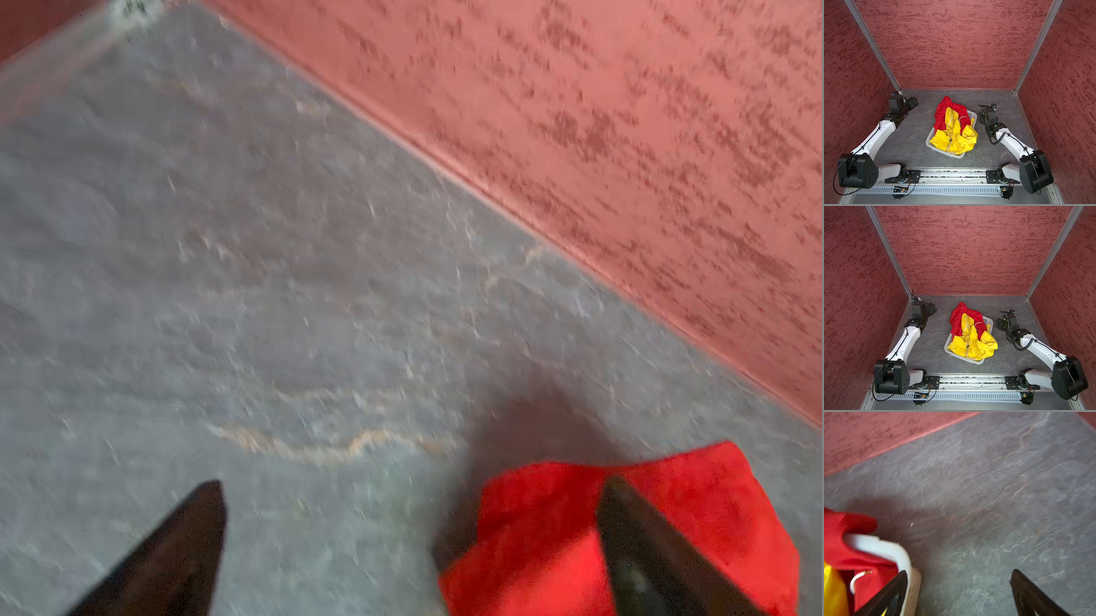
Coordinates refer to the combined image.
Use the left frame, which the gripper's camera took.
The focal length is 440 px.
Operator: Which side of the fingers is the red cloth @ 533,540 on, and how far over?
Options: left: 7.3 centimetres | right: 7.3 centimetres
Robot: right: 7.3 centimetres
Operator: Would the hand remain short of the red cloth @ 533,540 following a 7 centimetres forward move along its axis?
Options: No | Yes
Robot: Yes
